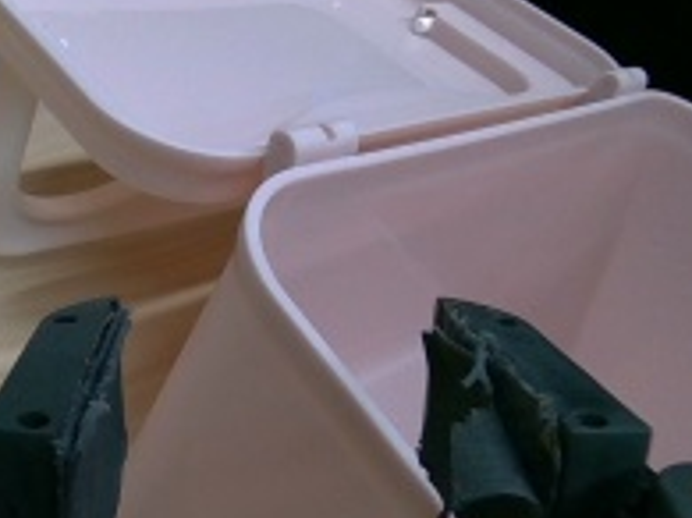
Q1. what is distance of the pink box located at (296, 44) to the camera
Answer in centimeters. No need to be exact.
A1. About 29 centimeters.

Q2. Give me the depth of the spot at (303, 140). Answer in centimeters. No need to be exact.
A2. It's about 16 centimeters away.

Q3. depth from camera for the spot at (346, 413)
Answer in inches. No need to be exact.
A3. About 5 inches from the camera.

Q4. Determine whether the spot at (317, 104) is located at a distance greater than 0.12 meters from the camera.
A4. yes

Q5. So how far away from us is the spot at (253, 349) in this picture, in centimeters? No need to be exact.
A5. I'd estimate 14 centimeters.

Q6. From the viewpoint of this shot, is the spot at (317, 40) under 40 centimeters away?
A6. yes

